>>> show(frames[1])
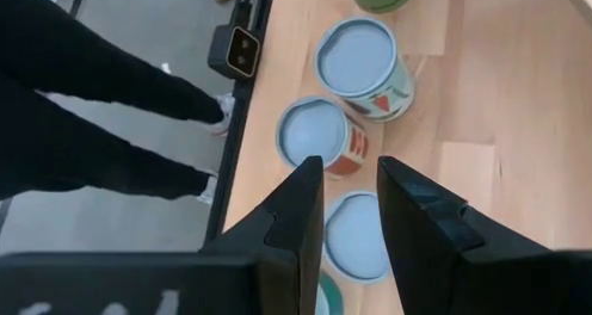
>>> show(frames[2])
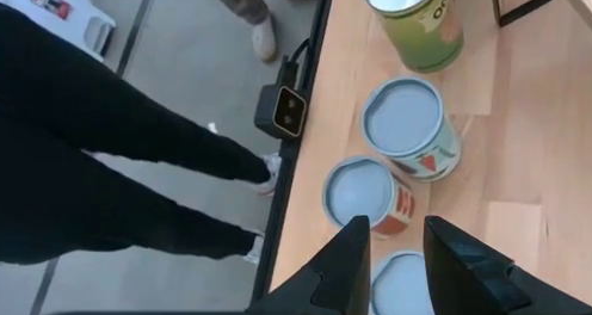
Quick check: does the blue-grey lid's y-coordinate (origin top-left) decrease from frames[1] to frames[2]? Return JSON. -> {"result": "no"}
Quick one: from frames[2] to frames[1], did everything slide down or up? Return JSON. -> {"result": "up"}
